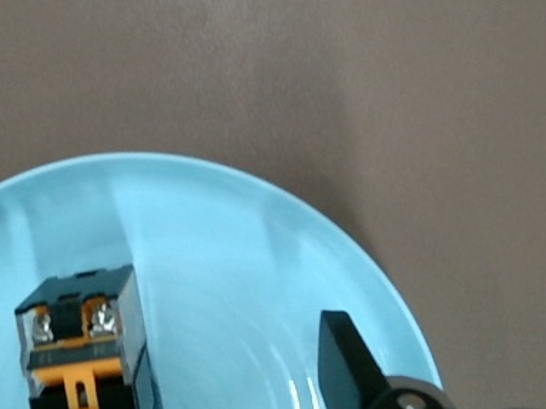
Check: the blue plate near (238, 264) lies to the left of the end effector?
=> no
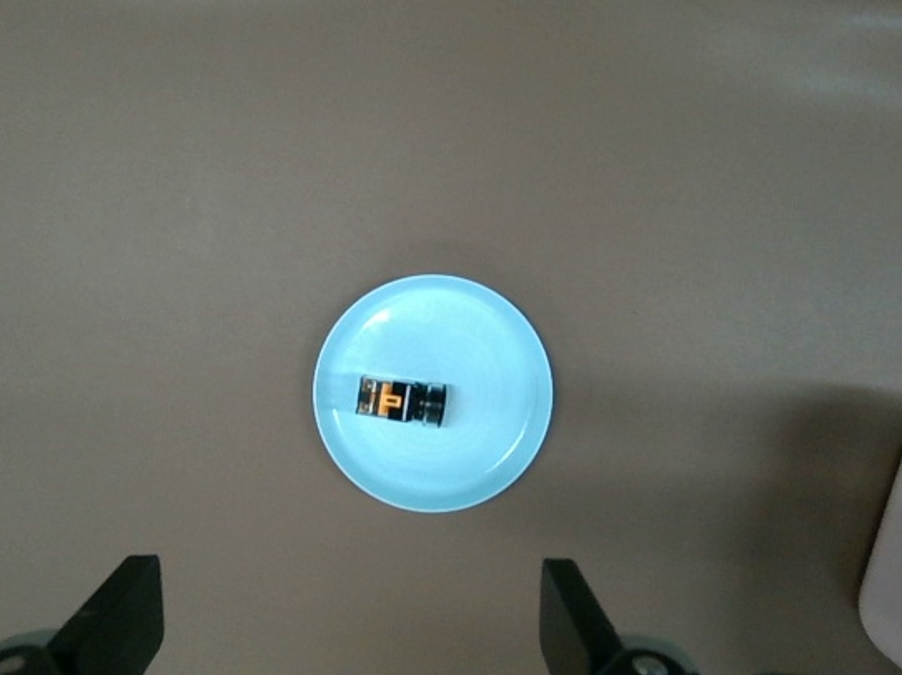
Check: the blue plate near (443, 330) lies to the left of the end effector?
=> no
